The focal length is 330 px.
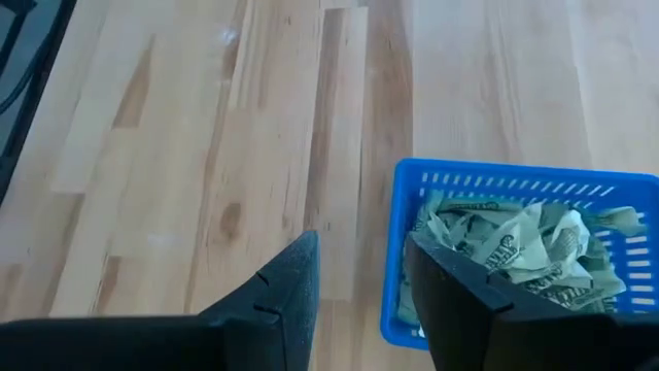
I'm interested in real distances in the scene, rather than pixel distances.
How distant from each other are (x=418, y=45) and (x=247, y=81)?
17.2 cm

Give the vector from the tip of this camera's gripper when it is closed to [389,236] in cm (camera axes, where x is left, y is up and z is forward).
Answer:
(-2.3, -1.3, 10.5)

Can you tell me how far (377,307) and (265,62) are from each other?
0.847 feet

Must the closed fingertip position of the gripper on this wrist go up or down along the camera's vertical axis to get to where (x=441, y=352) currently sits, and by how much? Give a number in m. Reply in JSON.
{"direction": "down", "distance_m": 0.021}

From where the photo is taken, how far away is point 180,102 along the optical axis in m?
0.343

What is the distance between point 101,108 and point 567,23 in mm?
471

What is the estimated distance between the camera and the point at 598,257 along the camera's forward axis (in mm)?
195

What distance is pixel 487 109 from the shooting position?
0.289 m

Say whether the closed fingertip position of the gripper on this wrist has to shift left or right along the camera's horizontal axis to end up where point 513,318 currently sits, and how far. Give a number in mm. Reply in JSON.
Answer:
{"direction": "right", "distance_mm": 19}

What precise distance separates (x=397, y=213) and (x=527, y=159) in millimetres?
134

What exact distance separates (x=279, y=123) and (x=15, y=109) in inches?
12.03

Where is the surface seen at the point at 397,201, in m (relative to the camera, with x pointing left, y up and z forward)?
(-0.039, -0.009, 0.215)

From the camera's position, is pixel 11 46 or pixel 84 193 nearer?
pixel 84 193

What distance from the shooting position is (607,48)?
11.39 inches

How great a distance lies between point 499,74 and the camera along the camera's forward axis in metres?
0.298

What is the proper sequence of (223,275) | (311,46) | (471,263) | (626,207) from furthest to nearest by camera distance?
(311,46) > (223,275) > (626,207) > (471,263)

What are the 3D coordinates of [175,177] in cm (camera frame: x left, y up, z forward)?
(15.2, 0.9, 31.5)

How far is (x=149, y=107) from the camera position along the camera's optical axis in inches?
13.65

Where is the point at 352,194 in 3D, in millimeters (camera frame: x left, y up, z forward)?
(-14, -6, 283)

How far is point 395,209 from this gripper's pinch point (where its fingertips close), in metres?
0.108

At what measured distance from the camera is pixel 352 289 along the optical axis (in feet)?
0.849

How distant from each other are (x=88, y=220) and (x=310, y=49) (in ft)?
0.888

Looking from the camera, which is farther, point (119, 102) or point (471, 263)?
point (119, 102)

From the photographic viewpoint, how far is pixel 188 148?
1.060ft

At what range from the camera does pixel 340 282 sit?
0.859 ft

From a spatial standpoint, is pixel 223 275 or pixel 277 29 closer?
pixel 223 275

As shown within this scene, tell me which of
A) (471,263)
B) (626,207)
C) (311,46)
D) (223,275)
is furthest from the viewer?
(311,46)
